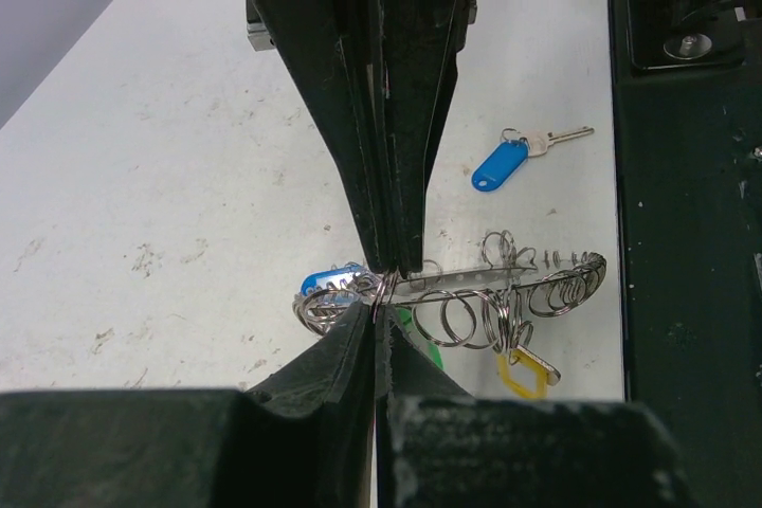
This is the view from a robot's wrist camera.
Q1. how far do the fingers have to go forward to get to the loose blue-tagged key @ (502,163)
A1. Approx. 17.4 cm.

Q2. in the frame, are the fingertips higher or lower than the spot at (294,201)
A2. In the frame, the fingertips appear lower than the spot at (294,201).

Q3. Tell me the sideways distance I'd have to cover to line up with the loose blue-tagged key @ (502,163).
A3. Roughly 8.1 cm to the right.

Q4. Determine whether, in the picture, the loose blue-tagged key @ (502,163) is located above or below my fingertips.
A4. In the picture, the loose blue-tagged key @ (502,163) is above the fingertips.

